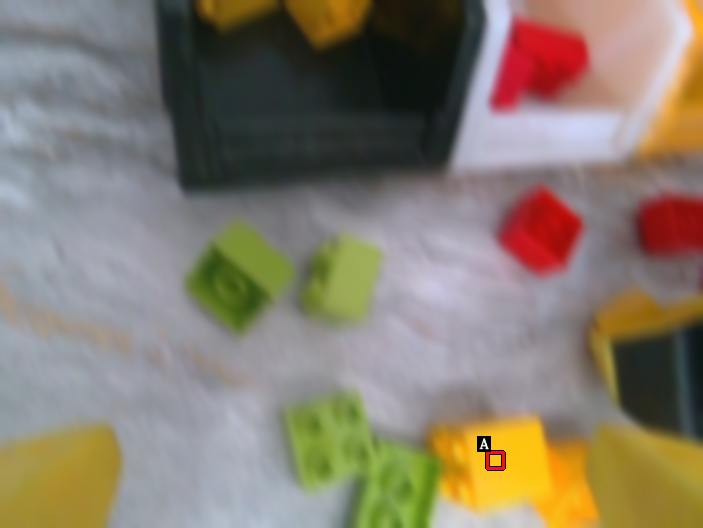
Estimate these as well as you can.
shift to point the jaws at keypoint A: 6cm right / 8cm down
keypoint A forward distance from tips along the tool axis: 7cm
